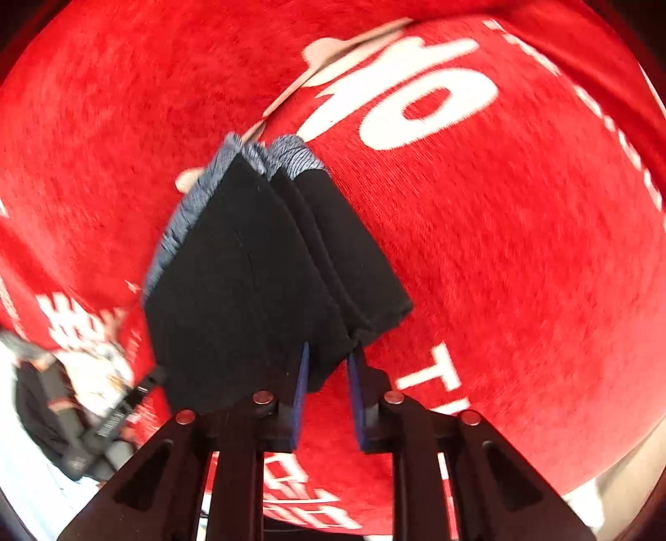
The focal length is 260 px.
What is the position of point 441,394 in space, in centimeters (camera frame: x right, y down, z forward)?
(7.6, 7.4, 14.6)

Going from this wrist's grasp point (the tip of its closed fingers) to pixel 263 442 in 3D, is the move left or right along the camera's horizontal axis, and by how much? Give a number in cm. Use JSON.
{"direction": "left", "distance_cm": 2.0}

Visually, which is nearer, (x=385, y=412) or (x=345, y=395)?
(x=385, y=412)

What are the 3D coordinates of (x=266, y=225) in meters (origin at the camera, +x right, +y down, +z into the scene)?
(-0.037, -0.036, 0.154)

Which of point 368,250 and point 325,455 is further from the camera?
point 325,455

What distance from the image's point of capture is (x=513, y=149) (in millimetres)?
120

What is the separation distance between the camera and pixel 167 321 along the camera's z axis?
0.226 metres

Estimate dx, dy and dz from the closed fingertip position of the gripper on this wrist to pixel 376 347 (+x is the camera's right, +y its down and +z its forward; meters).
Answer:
(0.033, 0.008, 0.042)

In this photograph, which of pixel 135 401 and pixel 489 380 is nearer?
pixel 489 380

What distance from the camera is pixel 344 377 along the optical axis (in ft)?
0.612

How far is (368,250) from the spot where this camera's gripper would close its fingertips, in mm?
59

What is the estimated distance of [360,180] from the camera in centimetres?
18.4

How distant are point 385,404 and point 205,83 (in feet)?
0.861

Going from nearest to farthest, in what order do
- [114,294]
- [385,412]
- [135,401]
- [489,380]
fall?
1. [385,412]
2. [489,380]
3. [135,401]
4. [114,294]

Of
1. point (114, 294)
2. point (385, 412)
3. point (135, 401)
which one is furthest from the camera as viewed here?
point (114, 294)

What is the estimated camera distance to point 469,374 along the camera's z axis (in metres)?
0.137

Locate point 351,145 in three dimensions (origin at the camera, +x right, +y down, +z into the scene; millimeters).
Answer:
(21, -114, 190)

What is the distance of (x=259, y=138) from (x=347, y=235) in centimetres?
19.3

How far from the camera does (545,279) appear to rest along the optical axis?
112 millimetres

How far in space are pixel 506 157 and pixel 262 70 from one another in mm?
215

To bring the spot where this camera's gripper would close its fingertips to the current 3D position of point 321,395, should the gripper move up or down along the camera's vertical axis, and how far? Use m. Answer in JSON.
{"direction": "down", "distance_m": 0.057}

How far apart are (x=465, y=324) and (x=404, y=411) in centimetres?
9.5

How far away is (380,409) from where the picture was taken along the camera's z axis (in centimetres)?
7.5

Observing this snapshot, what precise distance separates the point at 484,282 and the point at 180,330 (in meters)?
0.252

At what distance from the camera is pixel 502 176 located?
0.127 meters

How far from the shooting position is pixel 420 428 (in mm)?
62

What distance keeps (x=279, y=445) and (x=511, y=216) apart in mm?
168
